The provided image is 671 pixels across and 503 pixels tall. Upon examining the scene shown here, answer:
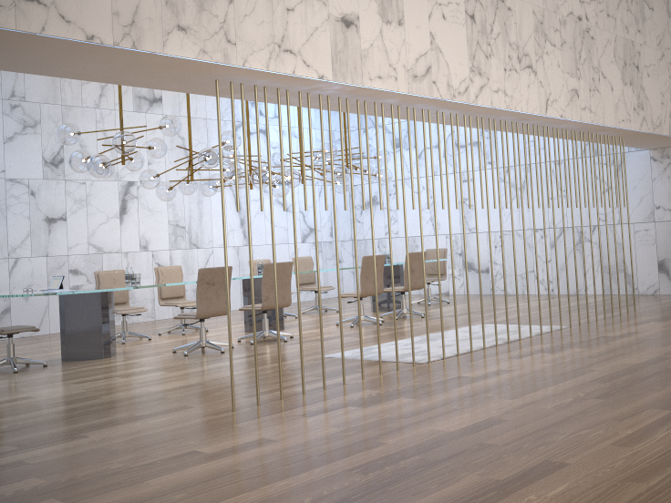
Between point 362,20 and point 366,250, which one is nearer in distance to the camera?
point 362,20

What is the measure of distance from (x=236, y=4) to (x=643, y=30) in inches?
298

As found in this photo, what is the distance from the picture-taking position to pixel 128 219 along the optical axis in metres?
14.3

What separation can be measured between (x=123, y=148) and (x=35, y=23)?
490 centimetres

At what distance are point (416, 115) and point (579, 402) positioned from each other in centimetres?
393

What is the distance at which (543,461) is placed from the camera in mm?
4205

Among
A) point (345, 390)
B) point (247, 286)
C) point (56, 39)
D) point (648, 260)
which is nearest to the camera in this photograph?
point (56, 39)

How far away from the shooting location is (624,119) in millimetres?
10632

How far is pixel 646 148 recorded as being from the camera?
13610 mm

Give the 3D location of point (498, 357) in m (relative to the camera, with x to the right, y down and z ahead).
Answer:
(1.57, 1.02, 7.82)

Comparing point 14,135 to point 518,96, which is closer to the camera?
point 518,96

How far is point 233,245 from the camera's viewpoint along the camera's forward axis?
16000 mm

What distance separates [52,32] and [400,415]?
10.8 feet

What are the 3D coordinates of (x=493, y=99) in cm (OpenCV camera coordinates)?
(163, -157, 826)

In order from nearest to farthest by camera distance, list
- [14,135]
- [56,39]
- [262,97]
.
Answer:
1. [56,39]
2. [262,97]
3. [14,135]

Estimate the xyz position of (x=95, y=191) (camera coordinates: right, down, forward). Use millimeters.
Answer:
(-4092, -1021, 13824)

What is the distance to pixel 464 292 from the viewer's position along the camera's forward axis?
54.2 ft

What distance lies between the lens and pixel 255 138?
1651cm

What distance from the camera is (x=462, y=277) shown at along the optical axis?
54.2 feet

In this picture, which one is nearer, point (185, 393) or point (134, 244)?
point (185, 393)

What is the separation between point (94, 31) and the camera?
4936 millimetres

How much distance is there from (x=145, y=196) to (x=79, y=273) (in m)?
1.87

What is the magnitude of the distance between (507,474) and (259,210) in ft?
42.2
